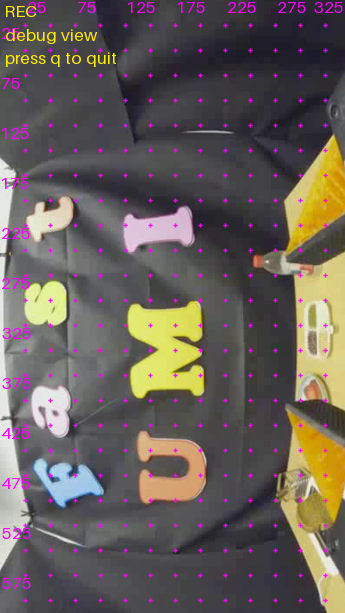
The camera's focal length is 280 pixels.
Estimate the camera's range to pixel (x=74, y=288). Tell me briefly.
43.3 inches or so.
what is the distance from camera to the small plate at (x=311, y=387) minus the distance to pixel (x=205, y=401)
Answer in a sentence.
I'd say -12.1 inches.
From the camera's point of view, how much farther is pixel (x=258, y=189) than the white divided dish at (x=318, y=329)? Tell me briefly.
About 14.2 inches.
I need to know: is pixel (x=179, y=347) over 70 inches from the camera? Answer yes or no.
No
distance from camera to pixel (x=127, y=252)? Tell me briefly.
About 42.5 inches.
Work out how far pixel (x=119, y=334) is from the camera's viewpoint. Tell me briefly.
41.9 inches or so.
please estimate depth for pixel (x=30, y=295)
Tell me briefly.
Roughly 43.7 inches.
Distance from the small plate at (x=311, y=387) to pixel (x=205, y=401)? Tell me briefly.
About 18.3 inches apart.
